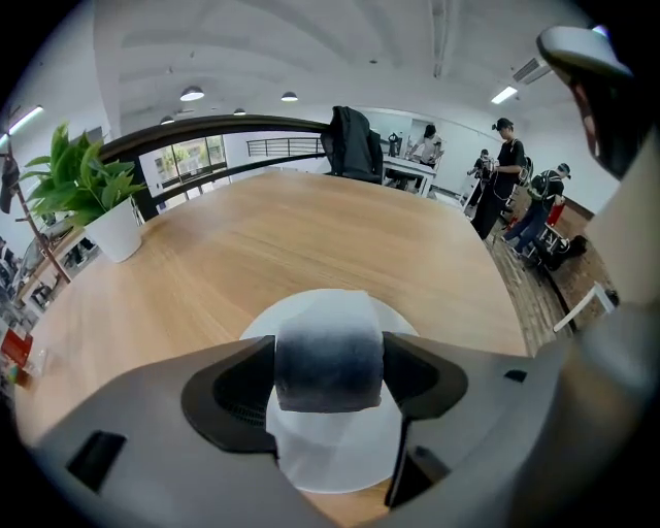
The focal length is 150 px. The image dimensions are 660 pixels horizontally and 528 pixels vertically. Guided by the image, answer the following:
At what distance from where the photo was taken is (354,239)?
0.24m

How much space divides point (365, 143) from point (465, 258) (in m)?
1.21

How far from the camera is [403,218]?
32.2 cm

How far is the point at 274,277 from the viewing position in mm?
172

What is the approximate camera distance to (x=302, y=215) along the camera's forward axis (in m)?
0.29

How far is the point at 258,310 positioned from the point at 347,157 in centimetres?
118.3

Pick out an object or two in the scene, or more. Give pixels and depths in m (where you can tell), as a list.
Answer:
- small pale grey soft block (328, 355): 0.081 m
- light wooden counter (308, 227): 0.260 m
- round white plate (331, 465)

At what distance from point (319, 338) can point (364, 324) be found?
0.03m

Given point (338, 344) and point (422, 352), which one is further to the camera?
point (338, 344)

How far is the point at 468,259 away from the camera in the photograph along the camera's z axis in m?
0.23

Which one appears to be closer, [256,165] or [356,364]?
[356,364]

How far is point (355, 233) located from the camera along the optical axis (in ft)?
0.84

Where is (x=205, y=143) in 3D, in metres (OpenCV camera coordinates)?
(-4.772, -4.582, 4.220)

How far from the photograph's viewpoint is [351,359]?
0.263ft

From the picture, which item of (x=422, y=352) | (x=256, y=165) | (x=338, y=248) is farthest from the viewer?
(x=256, y=165)

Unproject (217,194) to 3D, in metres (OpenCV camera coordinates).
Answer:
(-0.341, -0.206, 0.396)

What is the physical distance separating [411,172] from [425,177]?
5.78 inches

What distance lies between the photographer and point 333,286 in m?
0.17
